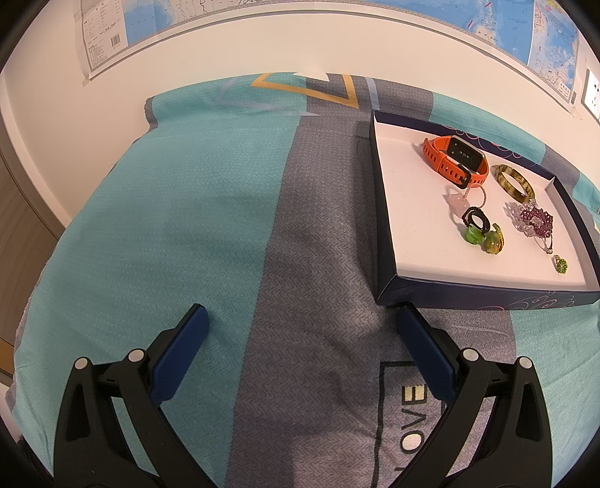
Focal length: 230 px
The distance between the lens and pixel (444, 363) is 6.2 centimeters.
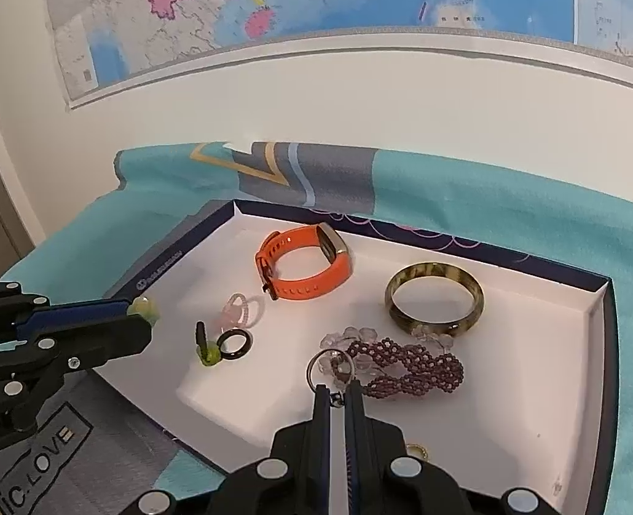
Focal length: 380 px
The distance between the lens and pixel (305, 177) is 36.8 centimeters.
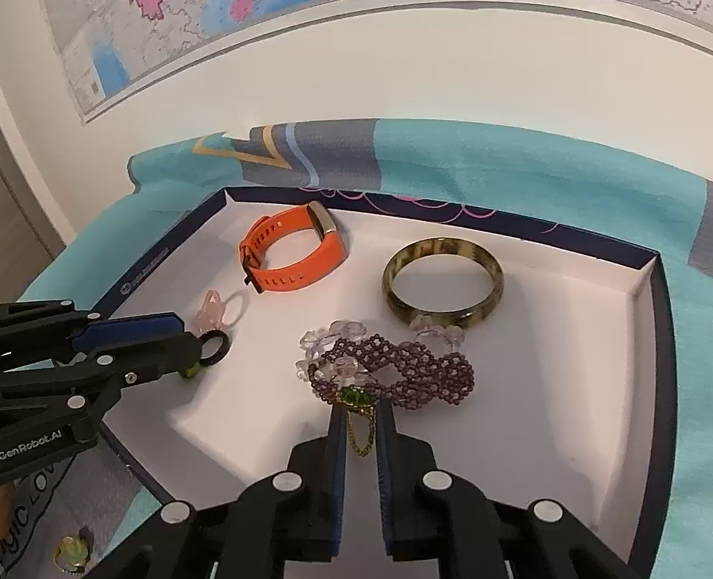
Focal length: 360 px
The distance between the lens and pixel (303, 386) is 15.6 centimeters.
